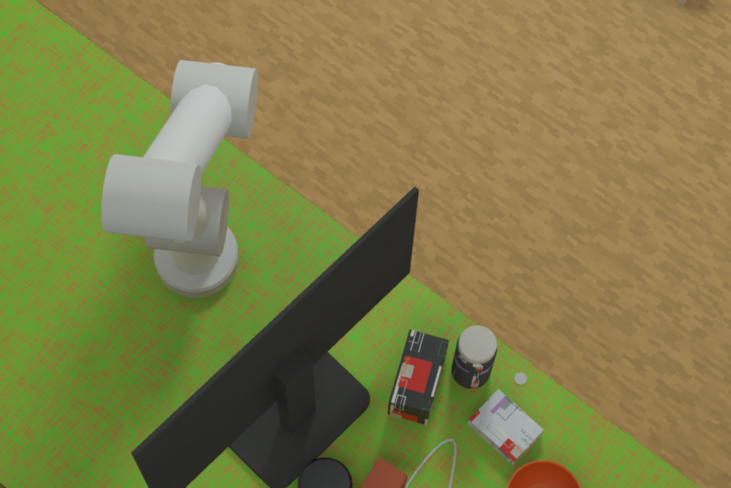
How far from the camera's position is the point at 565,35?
3630 mm

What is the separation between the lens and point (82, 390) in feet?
8.397

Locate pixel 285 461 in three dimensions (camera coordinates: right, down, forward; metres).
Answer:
(-0.126, 0.341, 2.511)

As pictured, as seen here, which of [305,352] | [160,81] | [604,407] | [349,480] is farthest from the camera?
[160,81]

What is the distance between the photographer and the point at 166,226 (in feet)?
6.867

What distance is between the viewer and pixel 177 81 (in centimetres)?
233.6

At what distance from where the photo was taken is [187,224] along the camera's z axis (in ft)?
6.865

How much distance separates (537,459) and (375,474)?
0.263m

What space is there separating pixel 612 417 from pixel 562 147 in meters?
0.617

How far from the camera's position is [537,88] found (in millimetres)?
3580

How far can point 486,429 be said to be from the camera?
8.245ft

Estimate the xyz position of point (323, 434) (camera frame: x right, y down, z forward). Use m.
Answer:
(-0.067, 0.300, 2.528)

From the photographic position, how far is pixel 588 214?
136.58 inches

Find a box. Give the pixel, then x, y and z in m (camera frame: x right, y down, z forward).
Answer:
(417, 377), at (0.081, 0.207, 2.497)

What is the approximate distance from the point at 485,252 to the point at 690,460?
609mm

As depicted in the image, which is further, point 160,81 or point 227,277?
point 160,81

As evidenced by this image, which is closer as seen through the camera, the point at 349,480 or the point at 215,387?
the point at 215,387

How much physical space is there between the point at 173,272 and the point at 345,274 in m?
0.480
